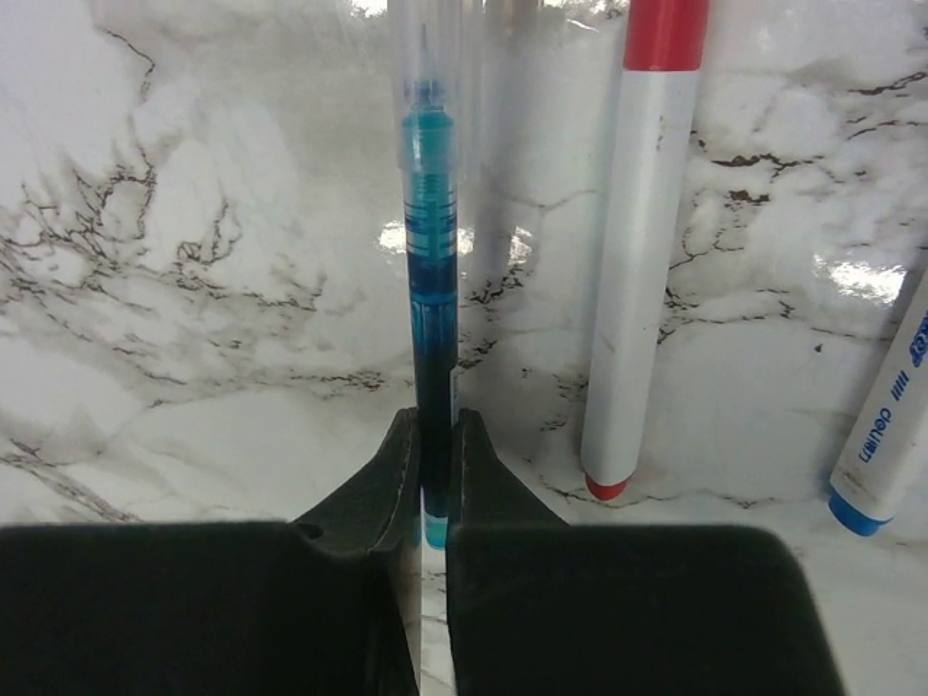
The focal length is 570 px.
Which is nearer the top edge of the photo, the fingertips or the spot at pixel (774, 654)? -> the fingertips
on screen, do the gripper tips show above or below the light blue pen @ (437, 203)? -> below
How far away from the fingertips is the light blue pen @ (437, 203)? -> 7cm
